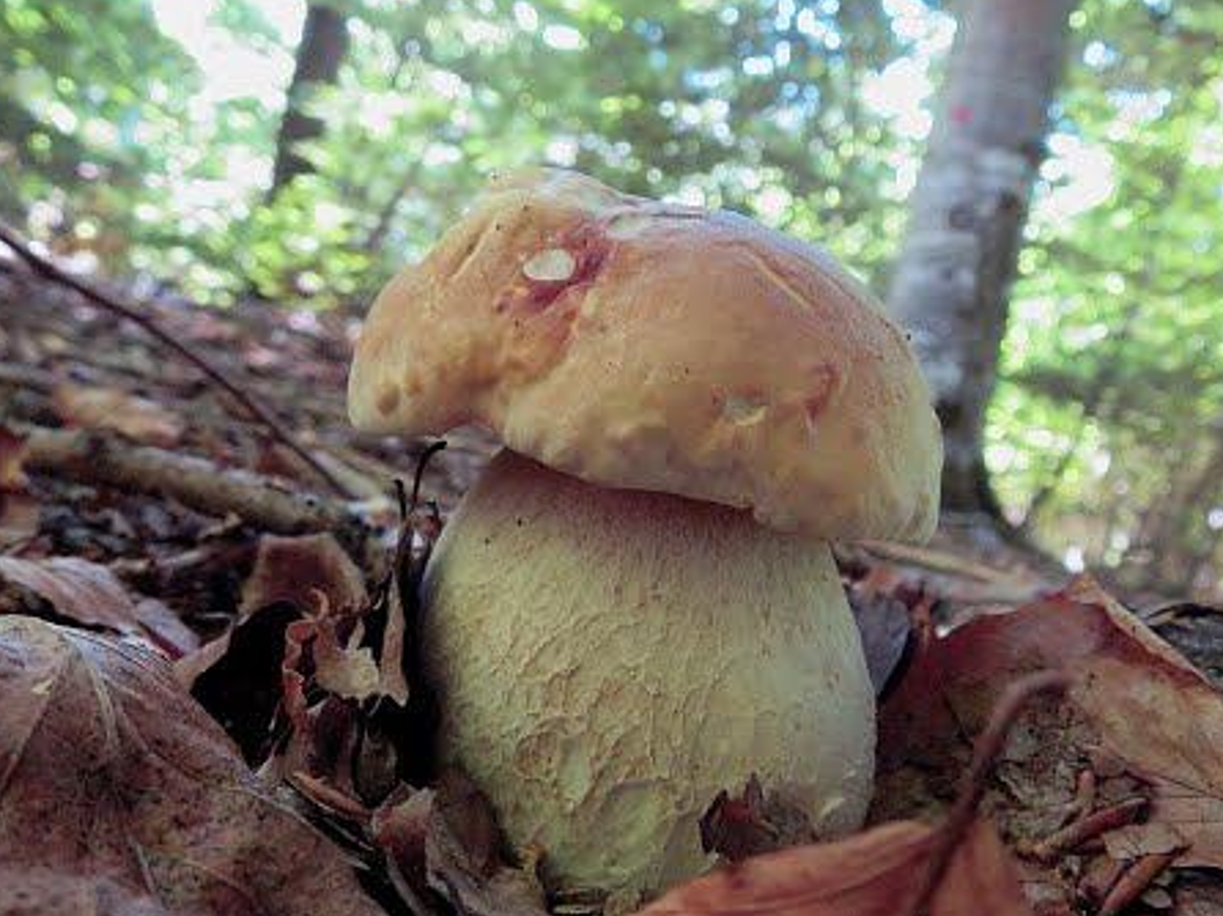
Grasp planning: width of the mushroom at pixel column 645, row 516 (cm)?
It measures about 6.8 centimeters.
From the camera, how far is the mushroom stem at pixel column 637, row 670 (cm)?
Estimated at 18.3 centimeters.
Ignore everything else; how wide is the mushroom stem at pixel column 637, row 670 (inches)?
Best guess: 2.2 inches.
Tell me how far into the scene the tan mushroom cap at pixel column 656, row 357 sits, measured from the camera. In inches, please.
The tan mushroom cap at pixel column 656, row 357 sits about 6.3 inches away.
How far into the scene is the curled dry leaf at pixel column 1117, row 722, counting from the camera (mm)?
Estimated at 200 millimeters.
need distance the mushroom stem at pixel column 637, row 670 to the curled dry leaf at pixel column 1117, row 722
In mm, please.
Roughly 76 millimeters.
